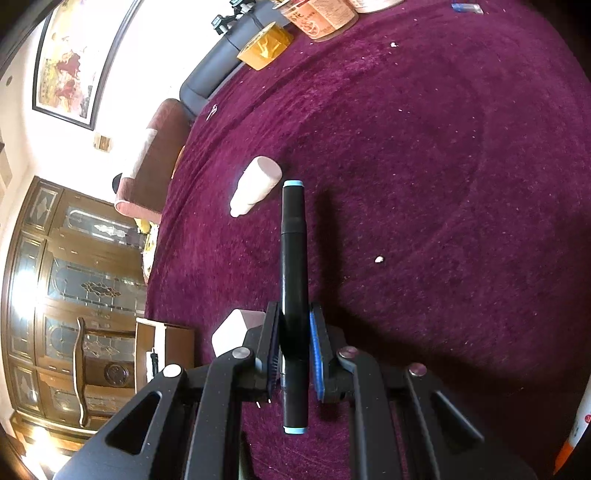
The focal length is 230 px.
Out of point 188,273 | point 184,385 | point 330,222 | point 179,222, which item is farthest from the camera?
point 179,222

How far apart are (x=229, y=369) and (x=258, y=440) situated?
123 millimetres

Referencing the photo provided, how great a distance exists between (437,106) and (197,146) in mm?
448

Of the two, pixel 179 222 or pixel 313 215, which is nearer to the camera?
pixel 313 215

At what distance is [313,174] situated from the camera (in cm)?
15.8

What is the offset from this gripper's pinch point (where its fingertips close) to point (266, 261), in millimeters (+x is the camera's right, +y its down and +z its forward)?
(-22, -27, 40)

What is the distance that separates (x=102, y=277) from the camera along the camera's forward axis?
218.0 cm

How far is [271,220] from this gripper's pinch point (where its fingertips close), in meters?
0.079

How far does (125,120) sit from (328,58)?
7.302ft

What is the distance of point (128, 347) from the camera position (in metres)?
2.168

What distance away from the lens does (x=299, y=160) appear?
0.569ft

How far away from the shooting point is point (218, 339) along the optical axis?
0.149 metres

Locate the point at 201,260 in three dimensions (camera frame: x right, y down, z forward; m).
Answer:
(-0.111, 0.015, 0.254)

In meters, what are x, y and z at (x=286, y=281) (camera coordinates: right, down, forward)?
(-0.004, 0.017, 0.116)

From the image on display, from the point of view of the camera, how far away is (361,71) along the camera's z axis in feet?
0.484

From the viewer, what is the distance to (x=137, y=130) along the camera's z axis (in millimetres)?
1561

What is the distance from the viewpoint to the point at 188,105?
1.225 m

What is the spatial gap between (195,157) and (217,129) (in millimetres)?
74

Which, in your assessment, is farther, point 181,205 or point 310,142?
point 181,205

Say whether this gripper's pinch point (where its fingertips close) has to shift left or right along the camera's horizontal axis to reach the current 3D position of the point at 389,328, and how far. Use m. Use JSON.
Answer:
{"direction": "right", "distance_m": 0.044}

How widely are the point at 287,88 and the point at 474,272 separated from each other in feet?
0.879

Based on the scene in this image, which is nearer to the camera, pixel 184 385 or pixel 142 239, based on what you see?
pixel 184 385

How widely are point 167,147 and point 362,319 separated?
163.9 centimetres

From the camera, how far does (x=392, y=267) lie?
0.340 ft

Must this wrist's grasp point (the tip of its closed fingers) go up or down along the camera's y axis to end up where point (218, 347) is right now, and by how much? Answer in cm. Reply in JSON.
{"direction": "down", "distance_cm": 3.5}

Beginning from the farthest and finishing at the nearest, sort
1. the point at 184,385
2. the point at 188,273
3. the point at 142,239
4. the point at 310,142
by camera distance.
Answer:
the point at 142,239, the point at 188,273, the point at 310,142, the point at 184,385

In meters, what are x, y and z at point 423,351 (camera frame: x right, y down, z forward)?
(0.058, 0.046, 0.082)
